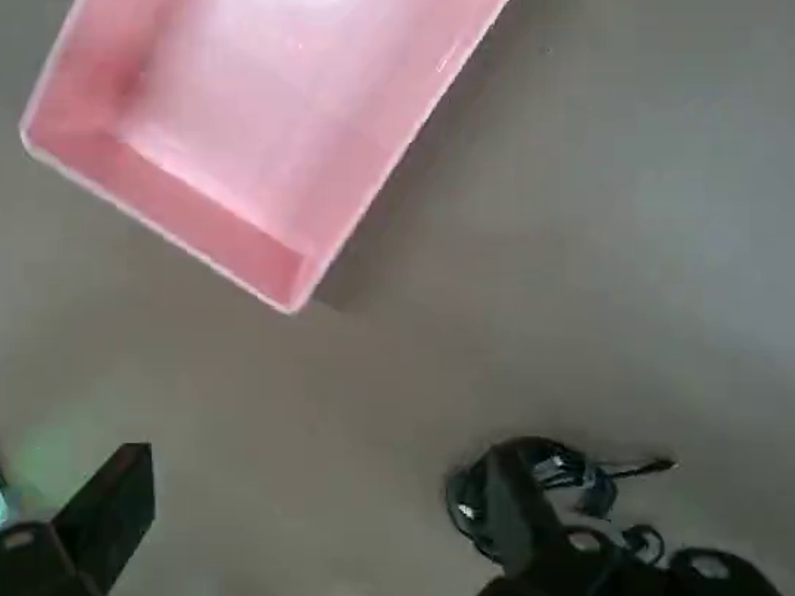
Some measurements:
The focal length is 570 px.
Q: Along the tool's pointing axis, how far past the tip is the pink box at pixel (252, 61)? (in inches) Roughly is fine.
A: ~13 inches
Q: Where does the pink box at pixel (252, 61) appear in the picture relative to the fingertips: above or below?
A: above
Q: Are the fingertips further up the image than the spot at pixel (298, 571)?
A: yes
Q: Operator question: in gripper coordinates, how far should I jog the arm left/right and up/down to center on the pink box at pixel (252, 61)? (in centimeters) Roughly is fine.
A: left: 8 centimeters and up: 18 centimeters
